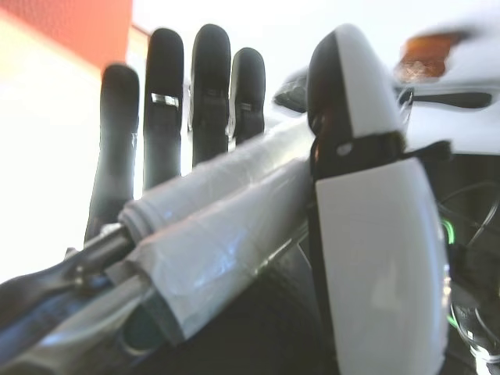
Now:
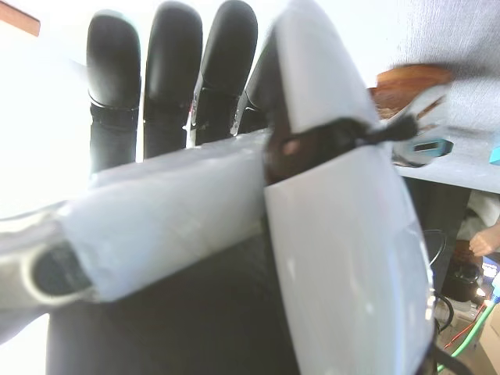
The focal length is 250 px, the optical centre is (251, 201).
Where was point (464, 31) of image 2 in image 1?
out of view
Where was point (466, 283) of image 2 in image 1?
out of view
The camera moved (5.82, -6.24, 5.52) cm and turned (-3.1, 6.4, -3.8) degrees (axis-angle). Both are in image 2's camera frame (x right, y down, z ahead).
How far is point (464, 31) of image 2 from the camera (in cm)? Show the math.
Same point in image 1: out of view, so can't triangulate
Estimated depth ≈ 11.2 cm
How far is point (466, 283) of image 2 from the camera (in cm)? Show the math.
Same point in image 1: out of view, so can't triangulate
Estimated depth ≈ 108.1 cm
